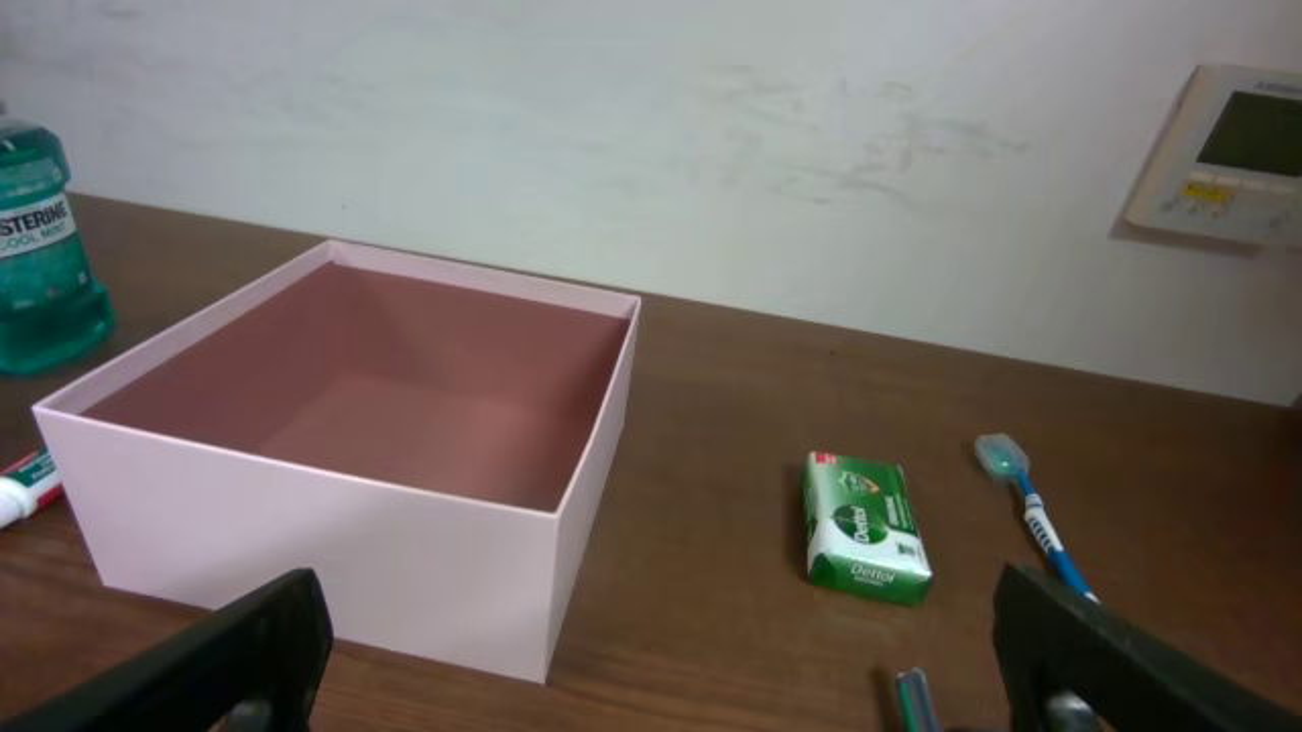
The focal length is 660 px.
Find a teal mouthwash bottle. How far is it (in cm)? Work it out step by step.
Location: (55, 312)
Endpoints: (56, 139), (56, 364)
Apparent span = 364 - 139 = 225 px
Physical span ~ 13.6 cm
Distance from the camera = focal length * physical span / apparent span = 660 * 13.6 / 225 = 39.9 cm
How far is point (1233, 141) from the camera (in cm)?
50.1
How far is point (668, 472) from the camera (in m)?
0.395
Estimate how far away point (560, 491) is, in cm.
36.7
